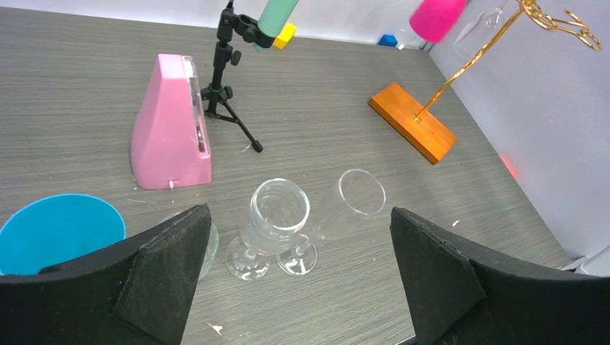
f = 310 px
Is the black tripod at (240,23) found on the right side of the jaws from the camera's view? No
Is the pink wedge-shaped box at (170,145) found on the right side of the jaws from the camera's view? No
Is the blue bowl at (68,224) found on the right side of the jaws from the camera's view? No
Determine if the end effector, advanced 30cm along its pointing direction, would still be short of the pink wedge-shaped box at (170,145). No
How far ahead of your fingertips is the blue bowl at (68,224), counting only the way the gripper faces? ~6.6cm
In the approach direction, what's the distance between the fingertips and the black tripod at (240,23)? ~32.9cm
